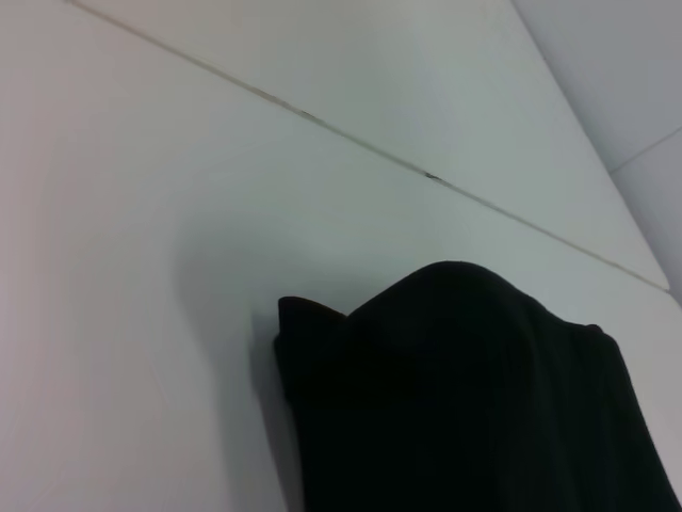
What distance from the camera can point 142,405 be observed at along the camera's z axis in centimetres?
17.4

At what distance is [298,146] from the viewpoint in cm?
30.5

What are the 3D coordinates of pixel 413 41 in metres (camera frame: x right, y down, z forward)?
(0.061, -0.167, 0.499)

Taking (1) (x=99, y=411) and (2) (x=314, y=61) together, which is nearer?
(1) (x=99, y=411)

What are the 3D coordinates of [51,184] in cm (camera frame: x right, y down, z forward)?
(-8.4, -2.2, 19.5)

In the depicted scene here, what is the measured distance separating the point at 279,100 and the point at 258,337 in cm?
14.0

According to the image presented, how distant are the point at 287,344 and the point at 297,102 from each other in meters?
0.149

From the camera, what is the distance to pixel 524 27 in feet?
2.716

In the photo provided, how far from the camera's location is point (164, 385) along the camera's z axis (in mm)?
184

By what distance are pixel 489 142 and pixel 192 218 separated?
32.8 cm

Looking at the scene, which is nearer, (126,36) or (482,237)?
(126,36)

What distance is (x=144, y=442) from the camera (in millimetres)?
172

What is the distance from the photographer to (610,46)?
0.745 metres

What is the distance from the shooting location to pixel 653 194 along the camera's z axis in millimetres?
688

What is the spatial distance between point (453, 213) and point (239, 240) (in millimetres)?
183

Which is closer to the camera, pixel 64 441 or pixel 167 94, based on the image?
pixel 64 441

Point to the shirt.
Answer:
(458, 405)

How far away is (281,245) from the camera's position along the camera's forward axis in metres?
0.257
